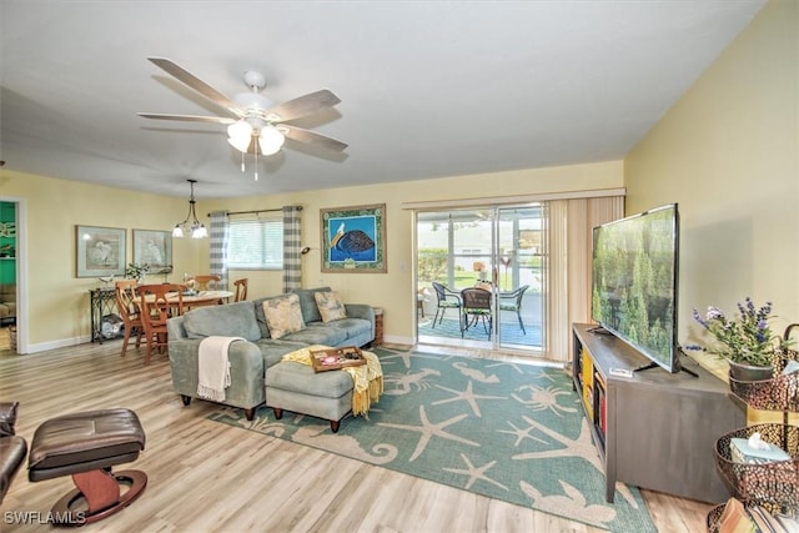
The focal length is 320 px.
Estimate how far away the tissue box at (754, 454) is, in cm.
126.1
